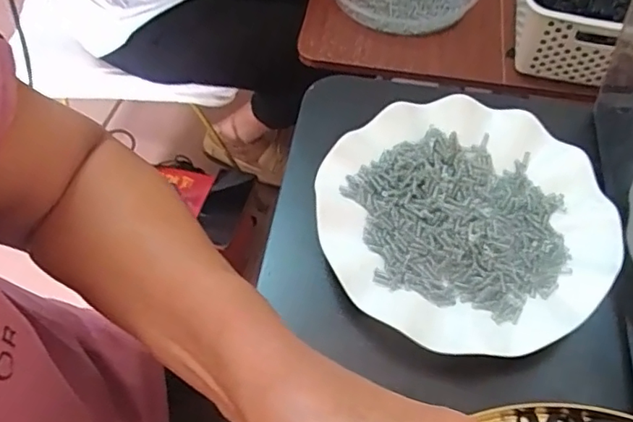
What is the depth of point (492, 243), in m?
0.339
